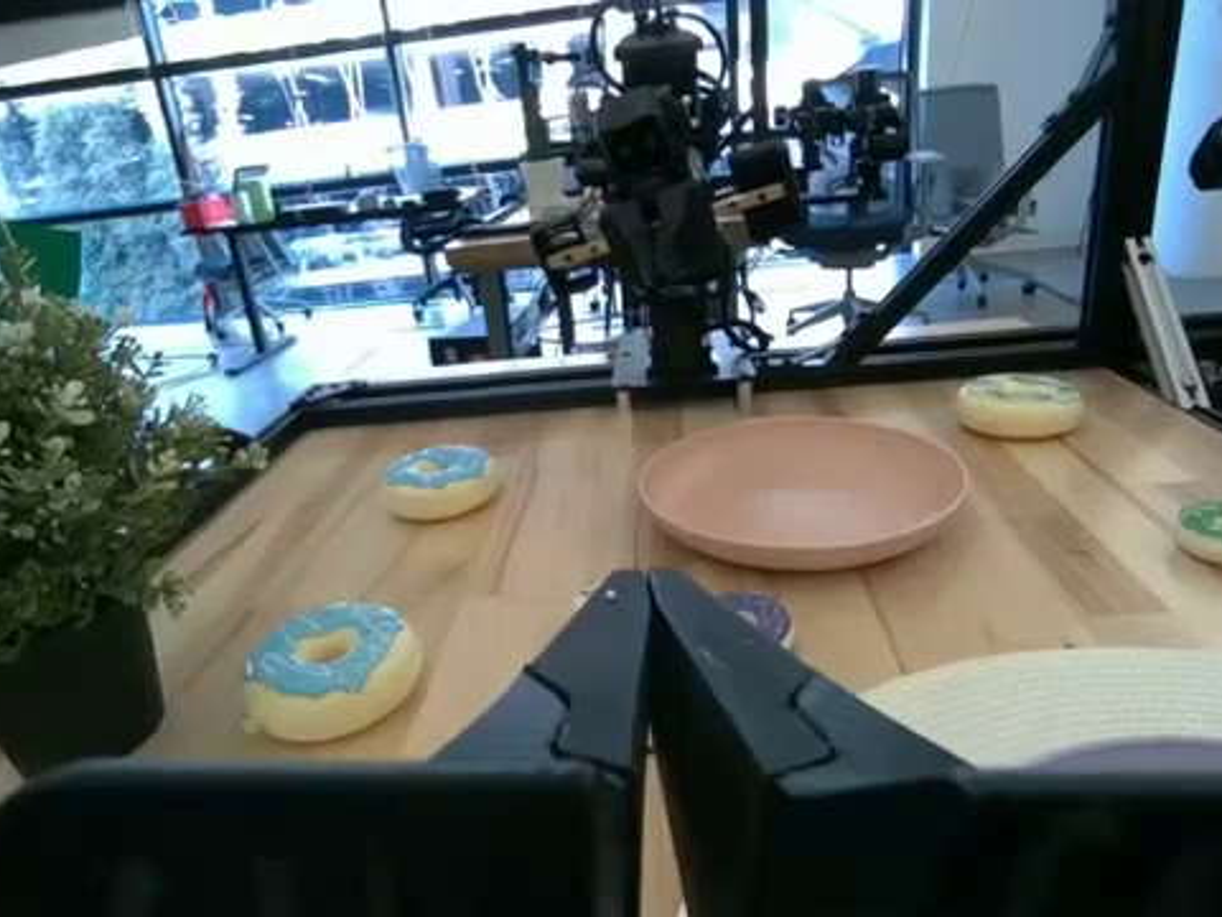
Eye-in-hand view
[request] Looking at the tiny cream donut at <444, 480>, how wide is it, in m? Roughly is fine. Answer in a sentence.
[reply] The real-world width of the tiny cream donut at <444, 480> is close to 0.07 meters.
